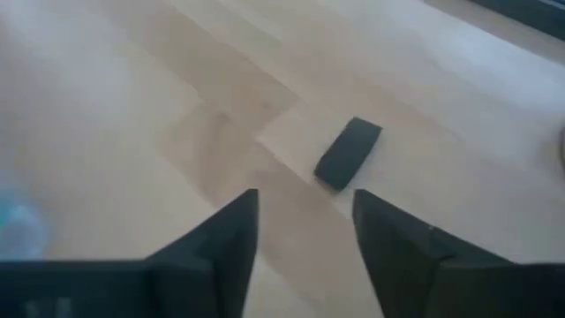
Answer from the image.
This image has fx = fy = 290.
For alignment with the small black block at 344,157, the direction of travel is right.
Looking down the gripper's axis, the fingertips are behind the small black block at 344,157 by 5.9 centimetres.
